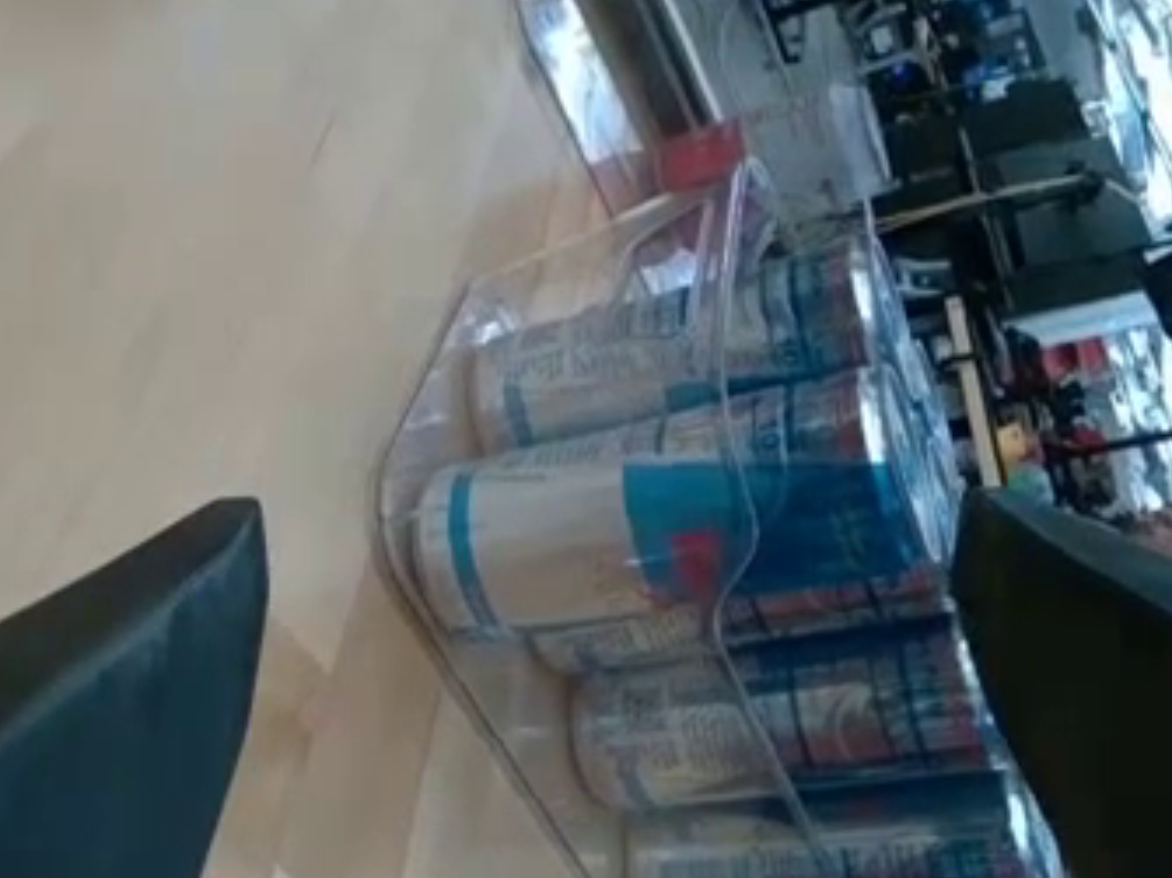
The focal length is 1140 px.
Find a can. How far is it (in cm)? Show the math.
Position in the image: (918, 851)
Endpoints: (630, 866), (1032, 847)
Size in the image = sqrt((1032 - 630)^2 + (866 - 847)^2) = 402 px
Actual size ≈ 12.9 cm
Distance = focal length * actual size / size in the image = 1140 * 12.9 / 402 = 36.6 cm
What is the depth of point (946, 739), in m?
0.338
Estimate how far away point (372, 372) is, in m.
0.339
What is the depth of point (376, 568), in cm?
31.2
